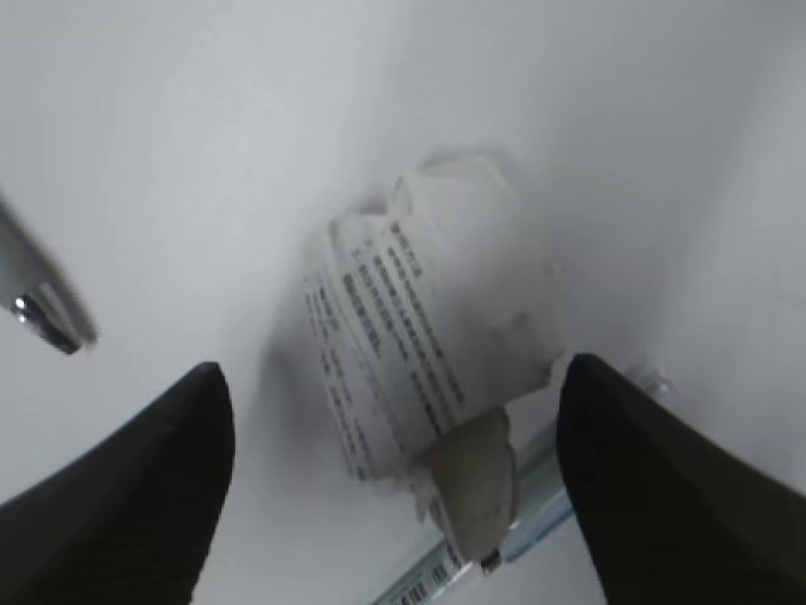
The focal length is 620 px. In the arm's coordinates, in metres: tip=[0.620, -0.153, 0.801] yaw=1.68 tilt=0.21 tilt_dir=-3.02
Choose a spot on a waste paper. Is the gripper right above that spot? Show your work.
Waste paper: at (428, 340)
Spot straight below the gripper: (399, 409)
Error right in the picture ≈ 0.006 m
Error up in the picture ≈ 0.014 m
Picture right, in the arm's axes = (cos(yaw), sin(yaw)) = (cos(1.68), sin(1.68)) = (-0.109, 0.994)
Picture up, in the arm's axes = (-sin(yaw), cos(yaw)) = (-0.994, -0.109)
Move = error right × picture right + error up × picture up = 0.006 × (-0.109, 0.994) + 0.014 × (-0.994, -0.109) = (-0.015, 0.004) m
New position = tip + move = (0.620, -0.153) + (-0.015, 0.004) = (0.605, -0.149) m
Length of the move = √((-0.015)² + 0.004²) = 0.016 m
Lined up (within 0.02 m)? 0.016 < 0.02, so yes
